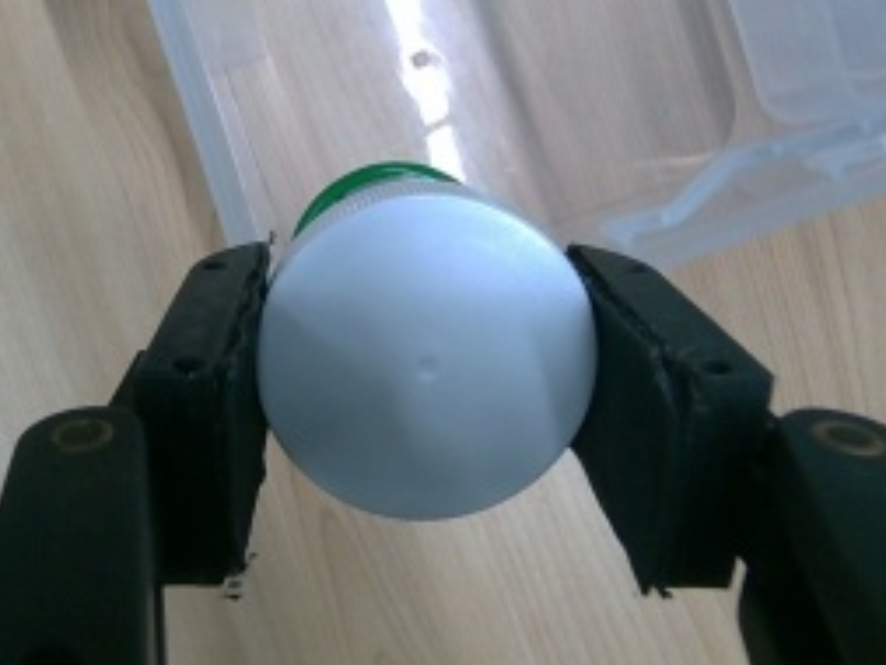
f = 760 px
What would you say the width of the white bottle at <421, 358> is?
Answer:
3.9 cm
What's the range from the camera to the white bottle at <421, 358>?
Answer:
8.7 cm
